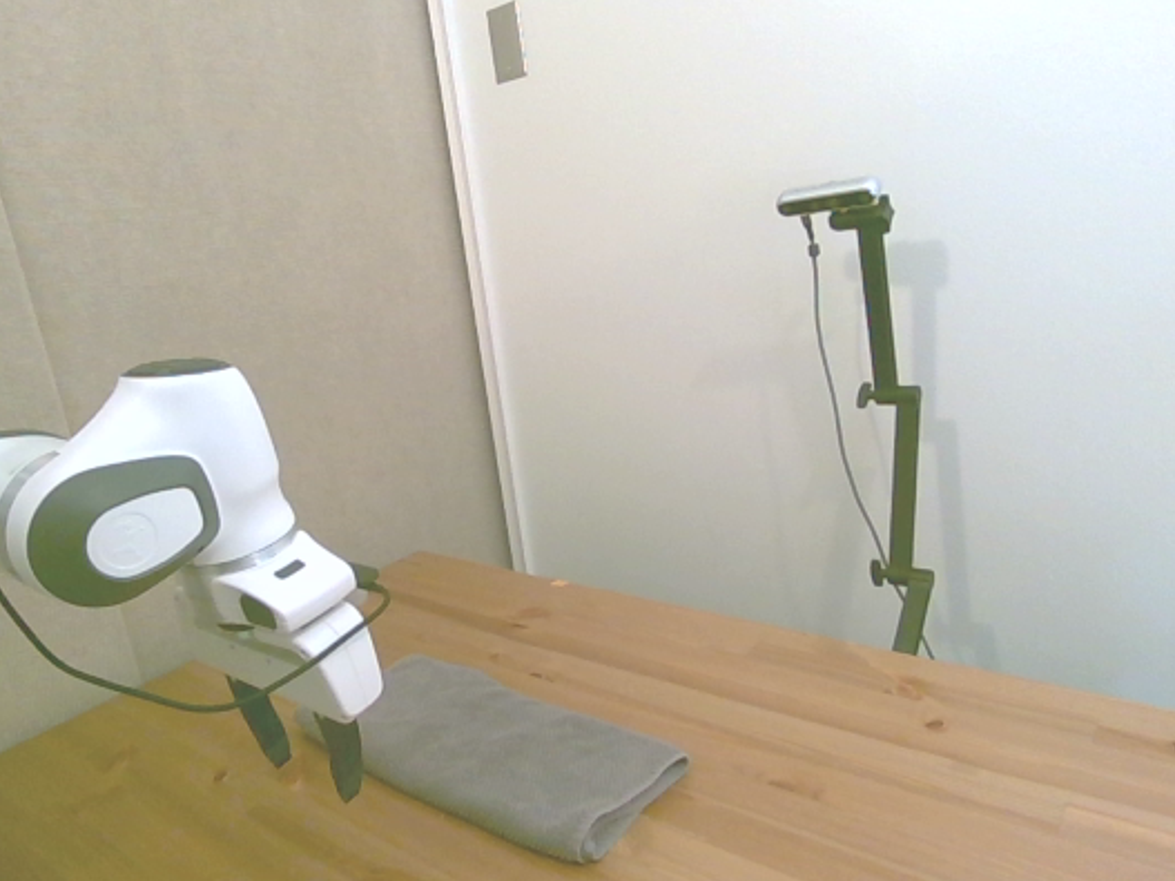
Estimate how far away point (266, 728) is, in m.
0.720
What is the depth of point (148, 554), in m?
0.531
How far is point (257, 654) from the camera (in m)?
0.653
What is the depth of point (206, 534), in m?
0.558
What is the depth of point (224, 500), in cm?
58.2
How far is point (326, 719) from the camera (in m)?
0.643
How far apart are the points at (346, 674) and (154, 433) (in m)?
0.201
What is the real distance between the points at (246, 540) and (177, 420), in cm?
9.5
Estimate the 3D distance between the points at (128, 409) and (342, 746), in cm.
28.9
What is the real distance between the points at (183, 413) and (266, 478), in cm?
7.2
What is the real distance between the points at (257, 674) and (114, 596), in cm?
16.4
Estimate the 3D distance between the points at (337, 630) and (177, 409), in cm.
17.9
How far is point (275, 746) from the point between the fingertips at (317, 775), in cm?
4.5
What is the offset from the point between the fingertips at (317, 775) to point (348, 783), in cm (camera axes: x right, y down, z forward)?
3.4, -0.7, -3.8
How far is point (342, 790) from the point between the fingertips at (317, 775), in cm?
5.1
